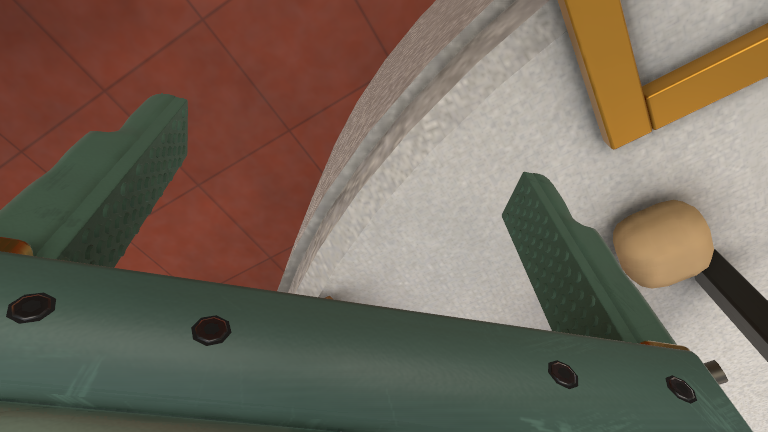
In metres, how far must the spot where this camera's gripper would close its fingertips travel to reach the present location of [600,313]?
0.09

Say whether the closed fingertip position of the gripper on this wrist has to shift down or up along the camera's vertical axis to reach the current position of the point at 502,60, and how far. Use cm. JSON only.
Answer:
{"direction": "up", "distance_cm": 7.7}

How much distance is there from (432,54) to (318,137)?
2.723 ft

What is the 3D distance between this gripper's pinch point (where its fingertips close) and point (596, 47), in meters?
0.18

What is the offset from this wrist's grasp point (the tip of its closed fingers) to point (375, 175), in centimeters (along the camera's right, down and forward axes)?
(0.2, -1.1, 17.1)

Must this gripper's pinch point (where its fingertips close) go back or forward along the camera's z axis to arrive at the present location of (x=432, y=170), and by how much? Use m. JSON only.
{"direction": "forward", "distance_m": 0.155}

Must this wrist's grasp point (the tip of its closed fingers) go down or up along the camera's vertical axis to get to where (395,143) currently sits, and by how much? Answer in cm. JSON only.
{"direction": "up", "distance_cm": 3.3}

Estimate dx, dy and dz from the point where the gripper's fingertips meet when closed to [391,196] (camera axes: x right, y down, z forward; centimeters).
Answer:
(1.3, 0.4, 16.6)

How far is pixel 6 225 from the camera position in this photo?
7.8cm

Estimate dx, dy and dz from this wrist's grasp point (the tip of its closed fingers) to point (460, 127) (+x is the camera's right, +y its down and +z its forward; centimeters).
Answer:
(5.7, -3.9, 13.8)

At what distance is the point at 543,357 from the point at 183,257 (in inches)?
55.60

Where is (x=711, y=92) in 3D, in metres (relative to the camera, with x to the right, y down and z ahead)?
(0.195, -0.074, 0.267)

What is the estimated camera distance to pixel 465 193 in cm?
31.9

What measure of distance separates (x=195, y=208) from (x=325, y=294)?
38.91 inches

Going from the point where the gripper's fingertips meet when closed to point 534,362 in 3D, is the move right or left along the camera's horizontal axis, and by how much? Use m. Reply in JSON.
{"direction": "right", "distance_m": 0.030}

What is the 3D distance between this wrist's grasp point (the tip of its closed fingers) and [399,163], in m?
0.16

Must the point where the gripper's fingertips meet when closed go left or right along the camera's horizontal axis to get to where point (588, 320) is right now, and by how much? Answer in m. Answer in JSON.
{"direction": "right", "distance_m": 0.057}

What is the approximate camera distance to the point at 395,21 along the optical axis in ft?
3.21

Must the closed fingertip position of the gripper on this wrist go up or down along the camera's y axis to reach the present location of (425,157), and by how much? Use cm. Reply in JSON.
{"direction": "up", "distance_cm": 2.1}

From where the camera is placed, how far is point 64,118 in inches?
42.16
